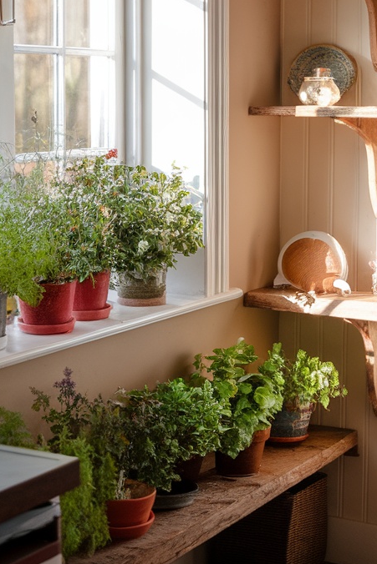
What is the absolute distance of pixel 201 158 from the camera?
3.06 meters

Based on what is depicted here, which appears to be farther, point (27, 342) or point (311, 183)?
point (311, 183)

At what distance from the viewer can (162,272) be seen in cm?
295

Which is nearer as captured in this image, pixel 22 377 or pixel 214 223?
pixel 22 377

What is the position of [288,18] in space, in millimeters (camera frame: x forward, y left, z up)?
(3389, -328, 861)

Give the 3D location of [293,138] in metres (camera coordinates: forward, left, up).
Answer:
(3.43, -0.35, 0.47)

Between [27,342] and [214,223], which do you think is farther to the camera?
[214,223]

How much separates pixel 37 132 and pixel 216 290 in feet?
2.41

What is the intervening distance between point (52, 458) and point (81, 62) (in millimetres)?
1558

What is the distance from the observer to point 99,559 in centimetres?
228

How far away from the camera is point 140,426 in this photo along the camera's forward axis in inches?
100

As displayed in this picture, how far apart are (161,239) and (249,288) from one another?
564mm

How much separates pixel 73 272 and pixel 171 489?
60 centimetres

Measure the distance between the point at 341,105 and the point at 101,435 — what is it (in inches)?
55.9

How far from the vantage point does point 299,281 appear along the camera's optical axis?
3.32 m

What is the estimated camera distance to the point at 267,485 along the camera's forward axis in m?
2.85

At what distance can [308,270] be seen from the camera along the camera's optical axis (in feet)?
10.8

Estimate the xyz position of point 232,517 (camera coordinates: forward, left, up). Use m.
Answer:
(2.68, -0.11, -0.59)

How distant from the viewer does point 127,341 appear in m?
2.81

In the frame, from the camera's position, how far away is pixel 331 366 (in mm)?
3242

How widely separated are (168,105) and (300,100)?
1.45 ft
